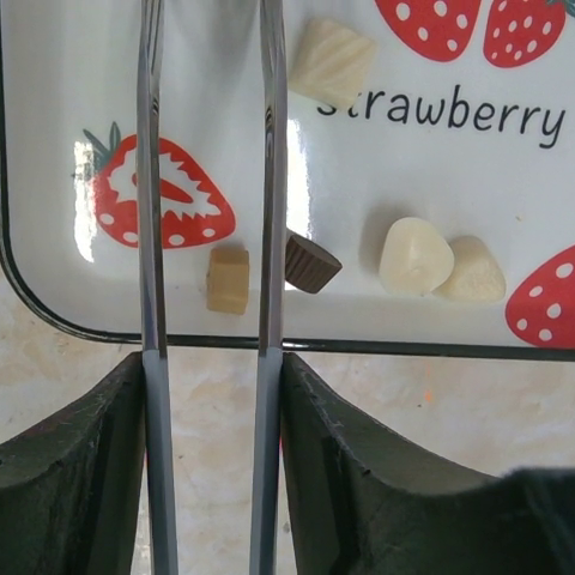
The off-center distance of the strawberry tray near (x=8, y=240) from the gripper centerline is 81 mm left.
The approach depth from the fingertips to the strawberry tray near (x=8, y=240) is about 64 mm.
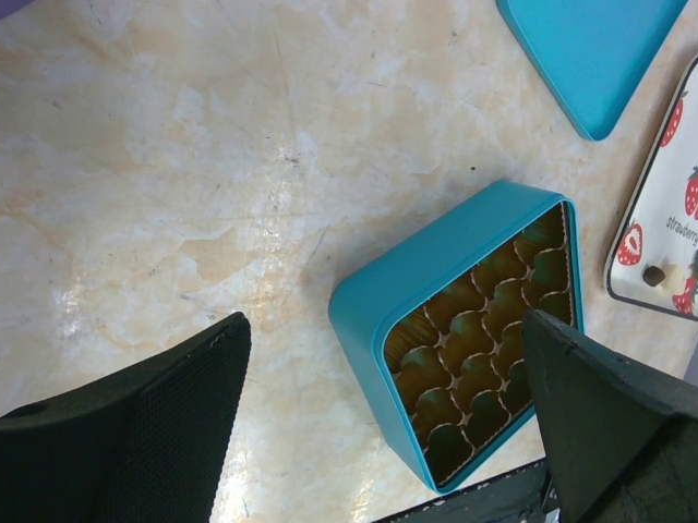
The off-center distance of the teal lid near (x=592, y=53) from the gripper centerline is 168 mm right.
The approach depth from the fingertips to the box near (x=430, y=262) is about 110 mm.
